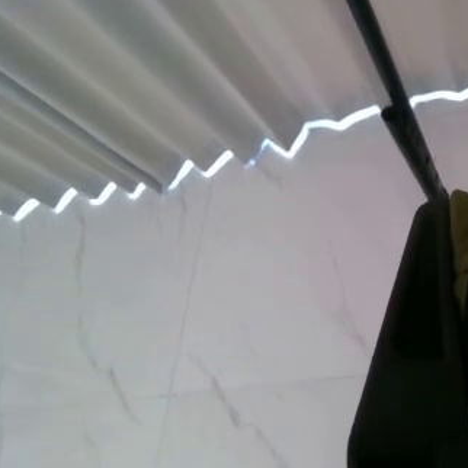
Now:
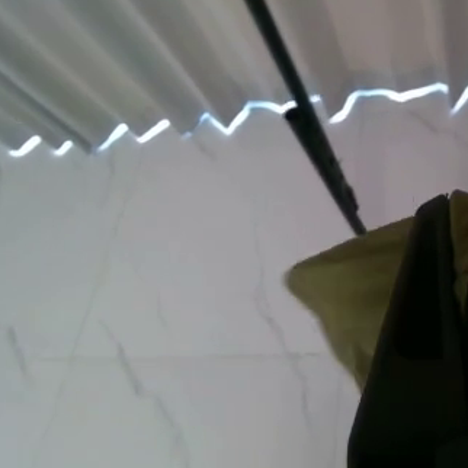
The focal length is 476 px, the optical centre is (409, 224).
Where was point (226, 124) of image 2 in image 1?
[286, 148]
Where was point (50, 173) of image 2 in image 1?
[127, 218]
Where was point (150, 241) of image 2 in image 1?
[229, 272]
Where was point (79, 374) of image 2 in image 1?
[178, 410]
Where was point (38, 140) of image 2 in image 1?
[114, 186]
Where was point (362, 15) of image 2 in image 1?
[416, 15]
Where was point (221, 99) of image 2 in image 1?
[280, 122]
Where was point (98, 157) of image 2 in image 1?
[169, 196]
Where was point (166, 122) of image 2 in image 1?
[229, 153]
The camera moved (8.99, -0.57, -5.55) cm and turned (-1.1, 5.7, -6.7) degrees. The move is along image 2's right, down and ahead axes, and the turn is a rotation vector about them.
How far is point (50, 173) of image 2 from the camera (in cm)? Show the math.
Same point in image 1: (127, 218)
Lens distortion: too large to triangulate
Depth by eye ~ 164.5 cm
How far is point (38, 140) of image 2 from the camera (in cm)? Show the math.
Same point in image 1: (114, 186)
Lens distortion: too large to triangulate
Depth by eye ~ 170.5 cm
